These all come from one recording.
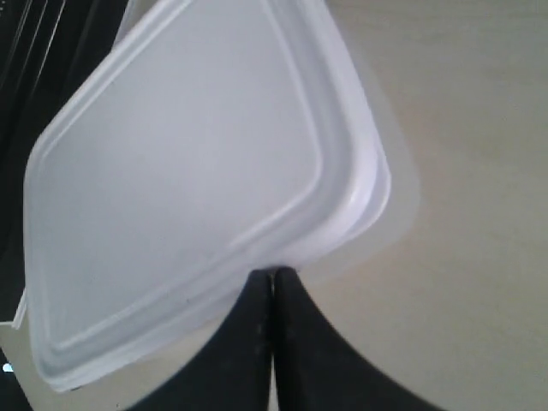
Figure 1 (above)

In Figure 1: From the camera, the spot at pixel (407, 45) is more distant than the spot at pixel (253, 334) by 9.5 centimeters.
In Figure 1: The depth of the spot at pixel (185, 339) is 22.7 centimeters.
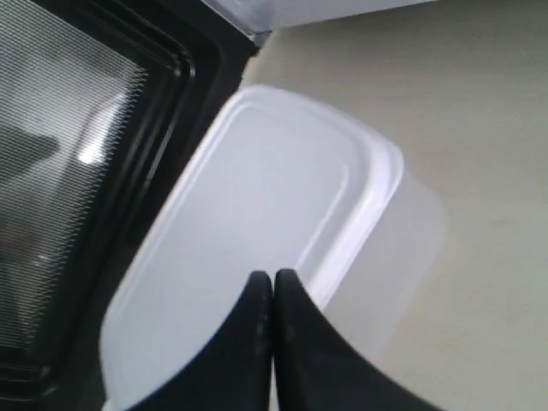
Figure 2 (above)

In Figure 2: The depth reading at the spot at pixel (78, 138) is 29.8 centimeters.
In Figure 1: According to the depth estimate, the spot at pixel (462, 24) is 16.4 centimeters from the camera.
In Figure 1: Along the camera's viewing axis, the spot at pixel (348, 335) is 17.0 centimeters out.
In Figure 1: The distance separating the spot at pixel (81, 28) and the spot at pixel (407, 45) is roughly 22.6 centimeters.
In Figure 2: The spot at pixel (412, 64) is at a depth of 23.8 centimeters.
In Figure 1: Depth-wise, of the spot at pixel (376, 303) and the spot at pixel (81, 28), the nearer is the spot at pixel (376, 303).
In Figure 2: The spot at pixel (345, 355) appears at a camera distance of 7.6 centimeters.
